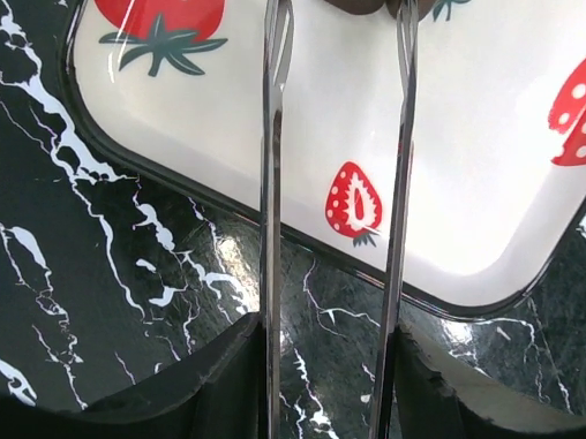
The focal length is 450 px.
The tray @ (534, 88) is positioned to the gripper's right.
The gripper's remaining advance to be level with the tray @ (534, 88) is 13.7 cm.
